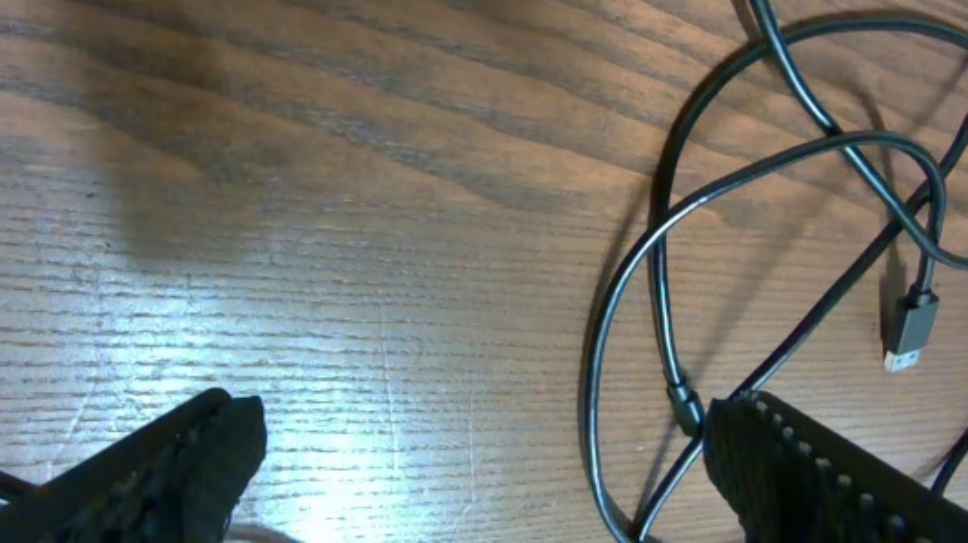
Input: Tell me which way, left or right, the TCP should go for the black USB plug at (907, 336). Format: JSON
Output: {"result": "right"}
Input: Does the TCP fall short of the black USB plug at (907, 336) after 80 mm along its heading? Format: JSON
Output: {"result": true}
